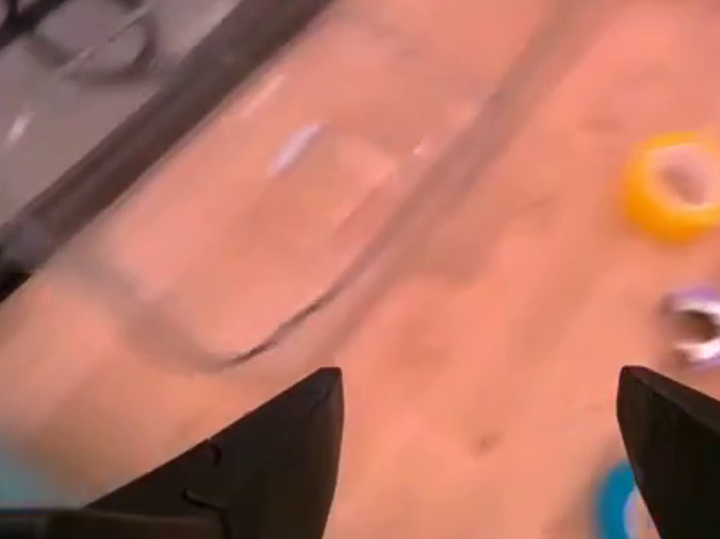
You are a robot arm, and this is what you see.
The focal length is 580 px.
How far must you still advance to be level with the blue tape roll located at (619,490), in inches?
5.0
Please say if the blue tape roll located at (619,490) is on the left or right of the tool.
right
